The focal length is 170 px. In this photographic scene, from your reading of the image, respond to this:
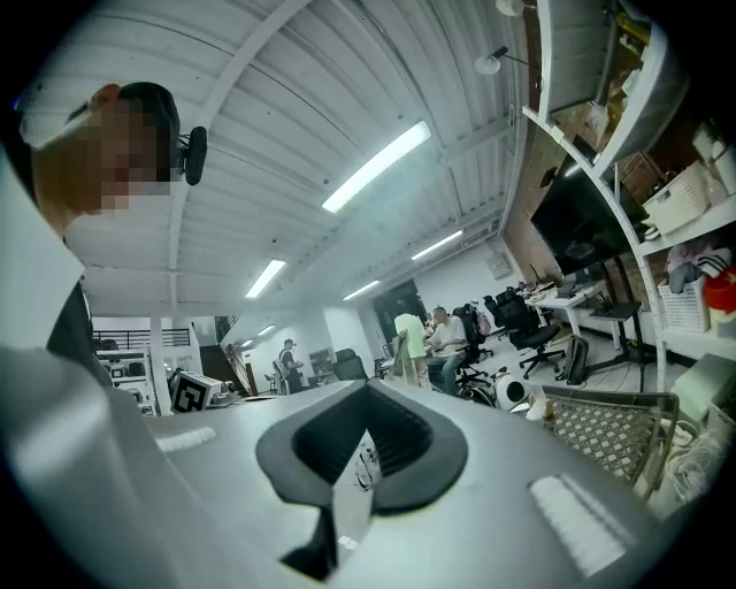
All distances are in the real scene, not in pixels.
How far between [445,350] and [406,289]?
8.060ft

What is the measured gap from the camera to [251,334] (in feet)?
16.318

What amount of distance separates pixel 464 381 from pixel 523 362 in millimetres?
908

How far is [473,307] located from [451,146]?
9.055 feet

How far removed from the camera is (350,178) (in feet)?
4.488

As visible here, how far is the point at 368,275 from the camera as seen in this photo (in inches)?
181.20

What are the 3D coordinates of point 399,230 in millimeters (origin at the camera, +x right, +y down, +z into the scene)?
(611, -1261, 3251)

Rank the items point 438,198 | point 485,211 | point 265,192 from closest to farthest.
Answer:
point 265,192 < point 438,198 < point 485,211

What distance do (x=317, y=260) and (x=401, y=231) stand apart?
1.738 meters

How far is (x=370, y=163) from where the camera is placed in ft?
4.184

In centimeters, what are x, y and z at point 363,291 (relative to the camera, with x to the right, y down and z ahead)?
(-11.7, -9.1, 460.5)

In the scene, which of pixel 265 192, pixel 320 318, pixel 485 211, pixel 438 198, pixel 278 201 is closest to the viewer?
pixel 265 192

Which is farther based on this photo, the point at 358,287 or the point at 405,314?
the point at 358,287

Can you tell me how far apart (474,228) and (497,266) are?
121.2 centimetres

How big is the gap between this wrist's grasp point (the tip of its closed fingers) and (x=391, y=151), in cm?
167.6

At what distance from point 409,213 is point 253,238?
8.228 feet

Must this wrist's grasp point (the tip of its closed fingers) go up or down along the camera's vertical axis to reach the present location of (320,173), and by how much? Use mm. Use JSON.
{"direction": "up", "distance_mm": 1350}

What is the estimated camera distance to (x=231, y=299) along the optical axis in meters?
3.323

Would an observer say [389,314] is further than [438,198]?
Yes

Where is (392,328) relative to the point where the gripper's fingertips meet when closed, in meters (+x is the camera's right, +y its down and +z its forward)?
(0.667, 0.854, 4.523)

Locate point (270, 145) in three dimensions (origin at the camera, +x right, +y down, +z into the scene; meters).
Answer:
(-0.848, -1.302, 1.111)

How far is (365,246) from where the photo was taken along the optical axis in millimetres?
3426

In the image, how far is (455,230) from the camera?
331.8cm

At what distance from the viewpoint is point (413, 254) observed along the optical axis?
12.575ft

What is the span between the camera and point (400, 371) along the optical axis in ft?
6.478

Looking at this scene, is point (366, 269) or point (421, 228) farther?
point (366, 269)

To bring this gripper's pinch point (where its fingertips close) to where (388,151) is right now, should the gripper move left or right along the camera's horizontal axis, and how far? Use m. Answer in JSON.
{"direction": "right", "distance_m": 0.171}
